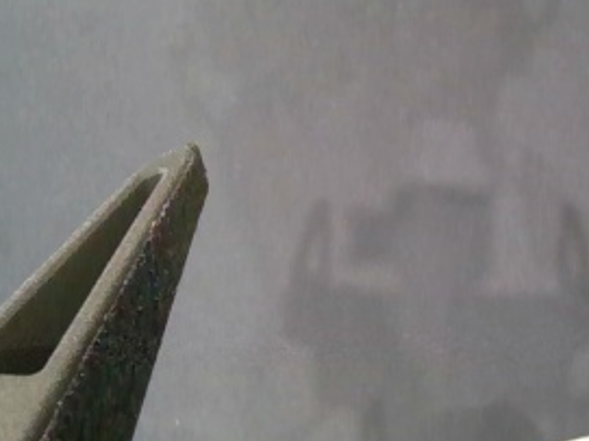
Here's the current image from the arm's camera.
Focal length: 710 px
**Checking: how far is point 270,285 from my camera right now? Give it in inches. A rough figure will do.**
12 inches

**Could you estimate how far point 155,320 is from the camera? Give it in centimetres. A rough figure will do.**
11 centimetres

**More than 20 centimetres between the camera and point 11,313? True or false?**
false

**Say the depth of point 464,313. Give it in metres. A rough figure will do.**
0.30 metres

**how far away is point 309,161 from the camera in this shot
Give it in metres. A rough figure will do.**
0.31 metres

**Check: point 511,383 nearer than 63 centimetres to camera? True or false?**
true

